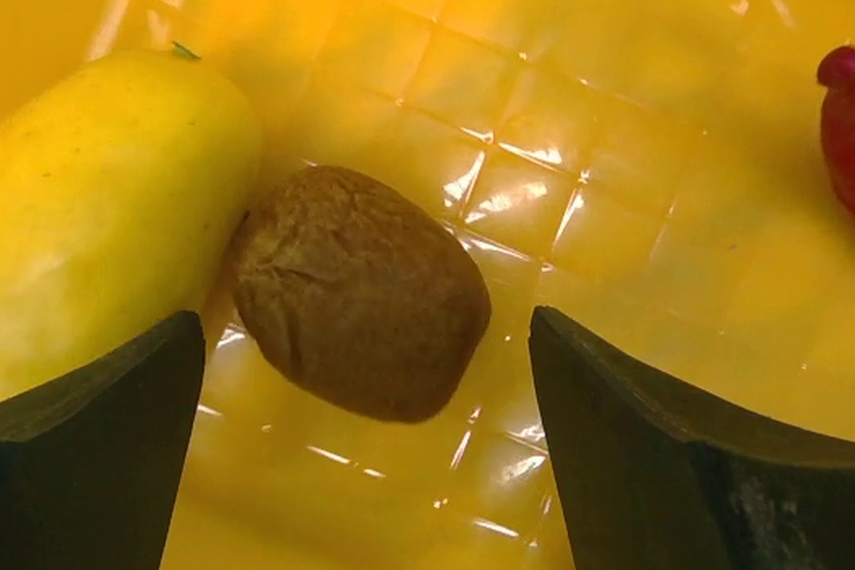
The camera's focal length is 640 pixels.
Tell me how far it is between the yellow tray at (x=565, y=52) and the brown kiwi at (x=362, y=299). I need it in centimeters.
approx. 9.5 centimeters

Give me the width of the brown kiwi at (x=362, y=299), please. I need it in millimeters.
approx. 62 millimeters

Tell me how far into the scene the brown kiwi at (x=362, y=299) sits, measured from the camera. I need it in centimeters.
approx. 14.2 centimeters

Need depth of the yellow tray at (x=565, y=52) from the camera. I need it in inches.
approx. 7.1 inches

